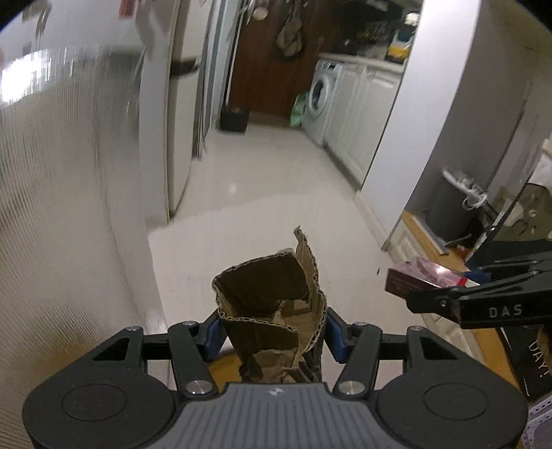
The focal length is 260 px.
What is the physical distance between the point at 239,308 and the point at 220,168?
1592 millimetres

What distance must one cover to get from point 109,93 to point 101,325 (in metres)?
0.239

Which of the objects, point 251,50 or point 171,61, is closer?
point 171,61

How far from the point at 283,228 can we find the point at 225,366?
0.832 meters

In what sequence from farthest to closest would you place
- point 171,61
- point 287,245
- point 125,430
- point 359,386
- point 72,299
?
point 287,245
point 171,61
point 72,299
point 359,386
point 125,430

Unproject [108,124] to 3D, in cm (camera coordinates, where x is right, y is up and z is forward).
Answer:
(-16.8, 12.8, 19.6)

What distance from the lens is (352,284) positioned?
3.480 feet

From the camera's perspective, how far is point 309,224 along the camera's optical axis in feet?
4.323

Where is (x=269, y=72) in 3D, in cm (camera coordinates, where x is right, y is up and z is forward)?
(-6.6, 195.5, 233.3)

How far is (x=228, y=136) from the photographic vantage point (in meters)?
2.076

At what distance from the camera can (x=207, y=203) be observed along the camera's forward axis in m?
1.285

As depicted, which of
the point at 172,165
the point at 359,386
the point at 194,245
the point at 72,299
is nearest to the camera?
the point at 359,386

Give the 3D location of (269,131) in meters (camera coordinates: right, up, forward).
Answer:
(-0.060, 1.193, 2.365)

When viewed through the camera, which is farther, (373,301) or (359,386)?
(373,301)

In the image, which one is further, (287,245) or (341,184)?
(341,184)

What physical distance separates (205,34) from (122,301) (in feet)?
4.393

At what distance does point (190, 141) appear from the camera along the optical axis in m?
1.328

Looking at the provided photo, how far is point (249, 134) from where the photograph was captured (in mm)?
2176

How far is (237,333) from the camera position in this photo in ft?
0.386

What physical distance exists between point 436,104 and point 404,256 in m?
0.729

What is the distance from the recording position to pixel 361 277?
110.0 cm

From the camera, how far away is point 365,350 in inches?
3.17

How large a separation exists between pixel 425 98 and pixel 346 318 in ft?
3.433
